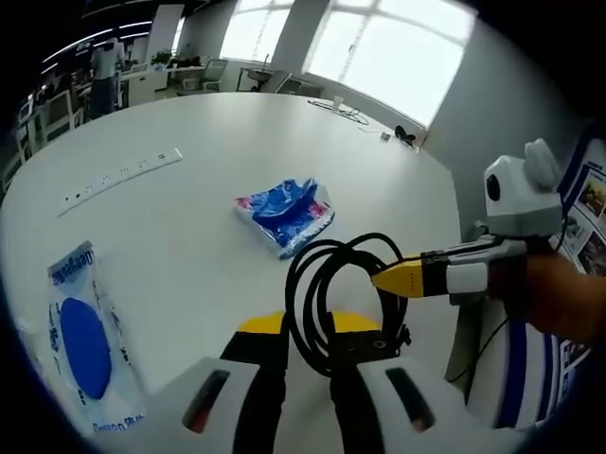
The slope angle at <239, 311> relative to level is 0°.
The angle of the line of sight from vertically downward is 47°.
